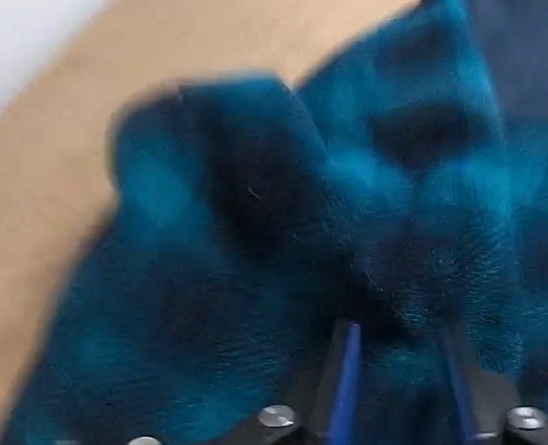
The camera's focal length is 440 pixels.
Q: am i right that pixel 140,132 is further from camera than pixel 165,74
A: No.
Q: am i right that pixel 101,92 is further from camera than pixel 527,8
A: Yes.
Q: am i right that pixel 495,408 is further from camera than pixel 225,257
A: No.
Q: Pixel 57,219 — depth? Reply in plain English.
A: The camera is 22.9 centimetres from pixel 57,219.
